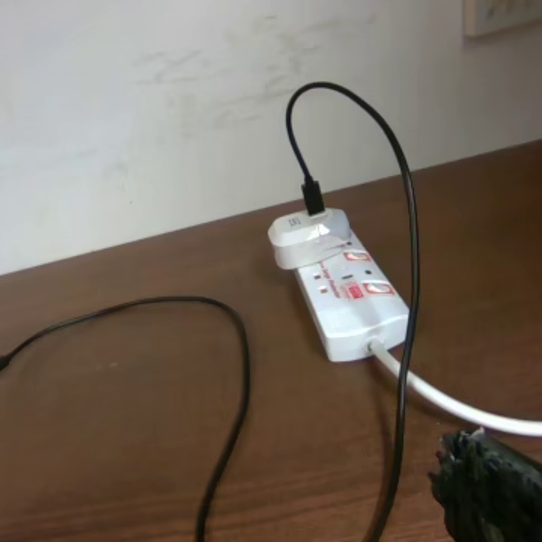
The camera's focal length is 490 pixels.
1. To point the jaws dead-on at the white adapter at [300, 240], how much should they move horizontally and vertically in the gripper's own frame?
right by 7.3 cm / down by 7.9 cm
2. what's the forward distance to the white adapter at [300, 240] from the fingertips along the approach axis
32.0 cm
